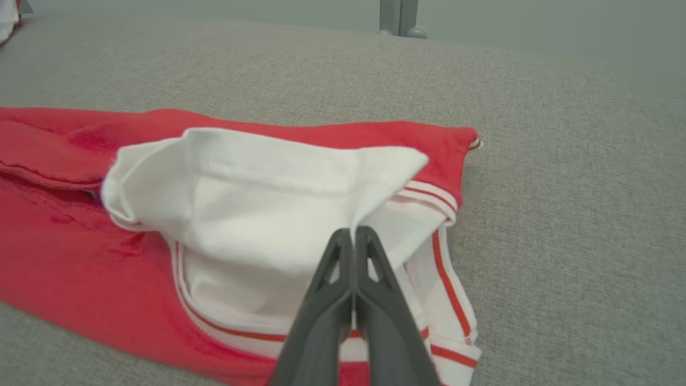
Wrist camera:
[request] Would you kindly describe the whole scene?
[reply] A red and white garment lies partly folded on a grey textured surface, with its white part bunched up in the middle. The dark jaws of a gripper reach in from the bottom of the view and meet at the fabric. A little more white and red material is visible in the top left corner.
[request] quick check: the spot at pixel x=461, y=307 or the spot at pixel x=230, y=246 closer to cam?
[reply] It looks like the spot at pixel x=230, y=246 is nearer.
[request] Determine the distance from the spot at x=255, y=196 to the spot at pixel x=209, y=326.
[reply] It comes to 61 millimetres.
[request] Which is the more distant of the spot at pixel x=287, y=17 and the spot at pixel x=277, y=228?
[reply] The spot at pixel x=287, y=17, it's more distant.
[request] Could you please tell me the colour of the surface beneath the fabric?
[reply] The surface beneath the fabric is grey.
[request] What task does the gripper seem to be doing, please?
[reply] It seems to be handling or folding a piece of clothing.
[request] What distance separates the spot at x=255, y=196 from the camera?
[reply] Somewhere near 117 millimetres.
